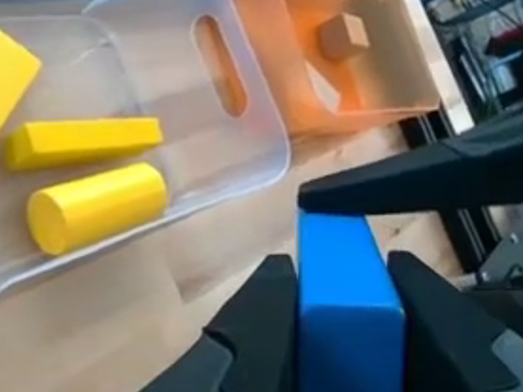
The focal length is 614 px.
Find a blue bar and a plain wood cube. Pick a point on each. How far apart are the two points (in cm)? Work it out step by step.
Blue bar: pixel (348, 331), depth: about 7.9 cm
Plain wood cube: pixel (340, 35), depth: about 52.0 cm
Gap across the image: about 14.9 cm
Depth gap = 52.0 - 7.9 = 44.1 cm
Straight-line distance = sqrt(gap across the image^2 + depth gap^2) = sqrt(14.9^2 + 44.1^2) = 46.5 cm
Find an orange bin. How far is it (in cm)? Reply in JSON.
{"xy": [402, 74], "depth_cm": 53.8}
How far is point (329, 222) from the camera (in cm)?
12.6
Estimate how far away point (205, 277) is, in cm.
35.4
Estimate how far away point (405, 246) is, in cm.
53.6
